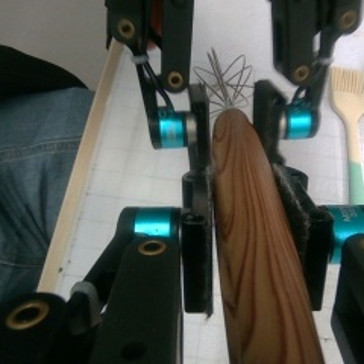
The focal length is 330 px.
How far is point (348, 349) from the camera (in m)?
0.071
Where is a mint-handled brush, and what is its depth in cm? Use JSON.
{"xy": [351, 129], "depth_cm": 27.6}
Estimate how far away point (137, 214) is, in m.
0.080
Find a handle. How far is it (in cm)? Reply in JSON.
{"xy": [251, 228], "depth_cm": 8.1}
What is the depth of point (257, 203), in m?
0.086
